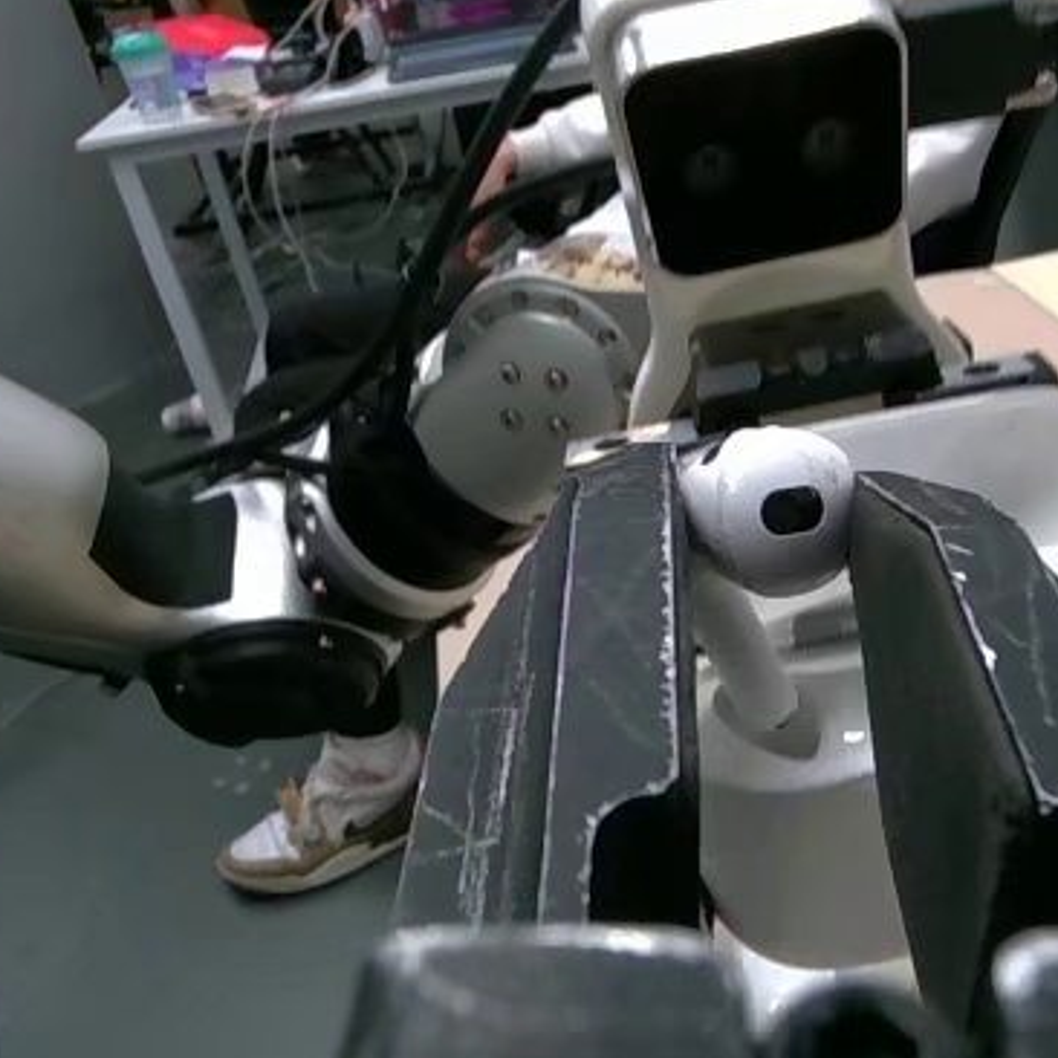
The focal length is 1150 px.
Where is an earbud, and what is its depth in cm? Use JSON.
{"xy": [770, 489], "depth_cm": 9.6}
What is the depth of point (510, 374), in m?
0.27
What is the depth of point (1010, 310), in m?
0.72
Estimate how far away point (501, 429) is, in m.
0.28
